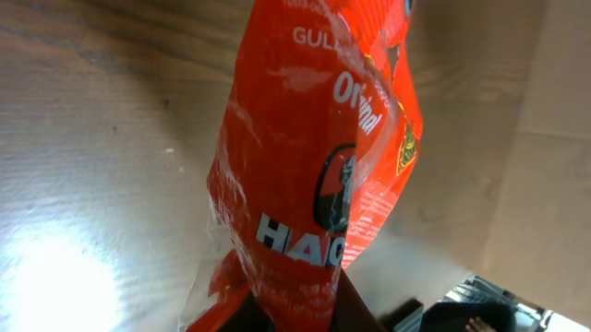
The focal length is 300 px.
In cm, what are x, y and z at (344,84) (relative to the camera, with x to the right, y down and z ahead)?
(1.0, -1.8, 6.6)

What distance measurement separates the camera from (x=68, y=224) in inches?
7.53

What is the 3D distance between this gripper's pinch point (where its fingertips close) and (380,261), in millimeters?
406

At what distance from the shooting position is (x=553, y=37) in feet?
2.169

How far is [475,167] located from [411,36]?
0.370 metres

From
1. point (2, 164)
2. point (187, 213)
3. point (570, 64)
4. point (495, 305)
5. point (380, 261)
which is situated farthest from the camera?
point (495, 305)

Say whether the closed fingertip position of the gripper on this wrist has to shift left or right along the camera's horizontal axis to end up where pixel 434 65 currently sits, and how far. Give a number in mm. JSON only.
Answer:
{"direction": "right", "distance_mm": 193}

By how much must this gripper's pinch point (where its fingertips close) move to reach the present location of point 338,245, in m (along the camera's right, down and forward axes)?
(0.010, -0.016, -0.029)

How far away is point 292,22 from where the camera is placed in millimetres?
66

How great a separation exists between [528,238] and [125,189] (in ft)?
2.909

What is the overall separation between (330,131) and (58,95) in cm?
18.4

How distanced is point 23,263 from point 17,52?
0.124 metres

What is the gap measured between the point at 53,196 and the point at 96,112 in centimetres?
5.8

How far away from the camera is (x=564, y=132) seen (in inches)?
26.22

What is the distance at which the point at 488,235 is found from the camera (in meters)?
0.801

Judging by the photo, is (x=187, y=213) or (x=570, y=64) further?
(x=570, y=64)

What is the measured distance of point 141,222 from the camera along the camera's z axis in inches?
8.67

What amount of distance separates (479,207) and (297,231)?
77.1 cm

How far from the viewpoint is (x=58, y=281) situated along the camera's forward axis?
19.6 cm

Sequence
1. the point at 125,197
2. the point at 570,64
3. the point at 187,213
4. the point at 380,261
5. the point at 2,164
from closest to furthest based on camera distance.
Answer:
the point at 2,164 < the point at 125,197 < the point at 187,213 < the point at 380,261 < the point at 570,64

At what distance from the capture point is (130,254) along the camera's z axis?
22.1 cm

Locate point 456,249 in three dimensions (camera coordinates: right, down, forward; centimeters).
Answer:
(35.8, 18.7, 67.1)

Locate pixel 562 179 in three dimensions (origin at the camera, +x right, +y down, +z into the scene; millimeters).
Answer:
(605, 29, 678)

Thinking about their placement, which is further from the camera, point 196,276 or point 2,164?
point 196,276

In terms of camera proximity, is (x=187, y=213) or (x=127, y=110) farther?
(x=187, y=213)

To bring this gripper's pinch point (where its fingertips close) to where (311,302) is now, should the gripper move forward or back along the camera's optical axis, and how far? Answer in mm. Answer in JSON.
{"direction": "back", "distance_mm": 31}

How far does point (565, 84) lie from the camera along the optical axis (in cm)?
65.7
